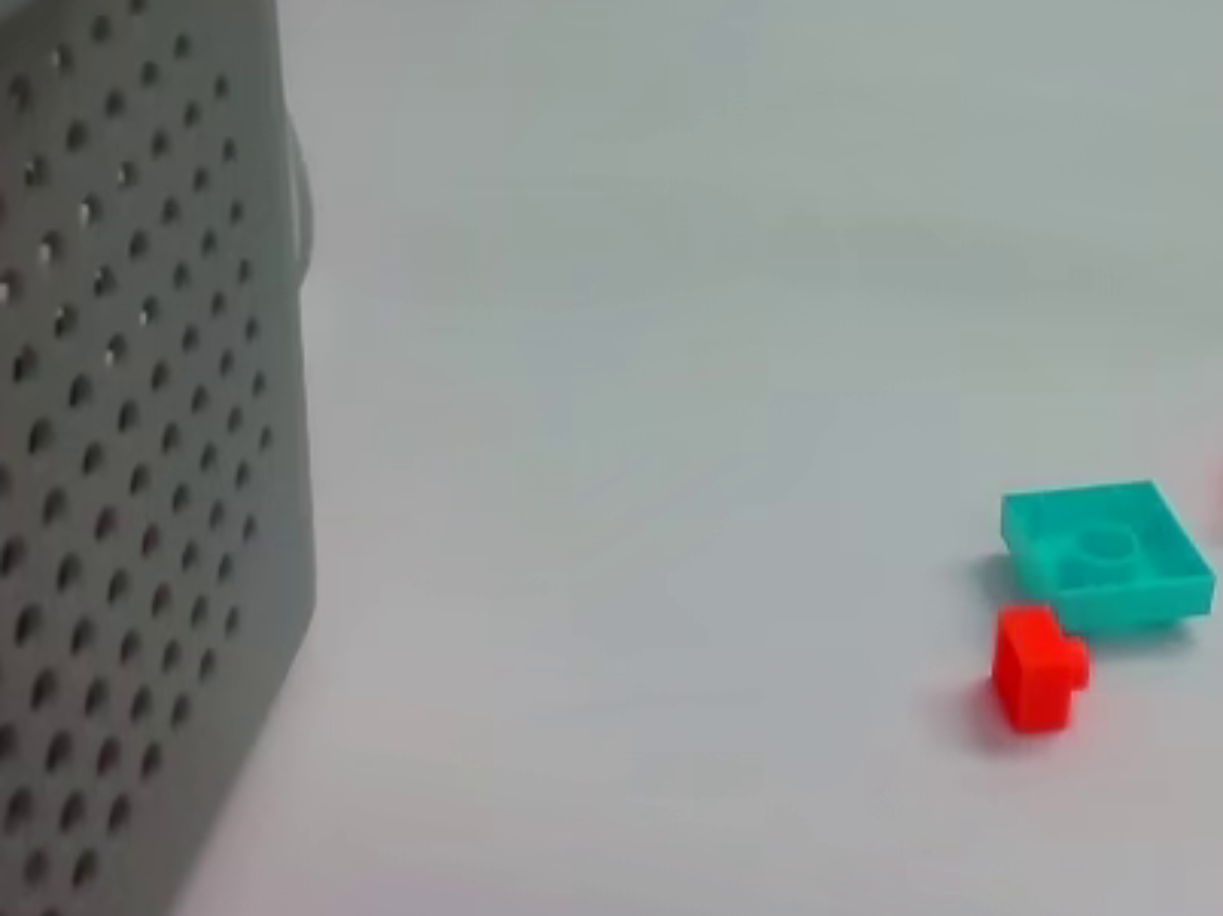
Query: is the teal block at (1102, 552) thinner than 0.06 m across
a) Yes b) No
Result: a) Yes
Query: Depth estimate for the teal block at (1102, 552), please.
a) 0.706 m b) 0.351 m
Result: b) 0.351 m
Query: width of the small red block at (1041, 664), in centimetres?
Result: 1.7 cm
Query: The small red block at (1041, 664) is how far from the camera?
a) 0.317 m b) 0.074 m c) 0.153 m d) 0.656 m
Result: a) 0.317 m
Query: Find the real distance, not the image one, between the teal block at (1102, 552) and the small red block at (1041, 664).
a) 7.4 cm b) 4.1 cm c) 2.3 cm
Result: b) 4.1 cm
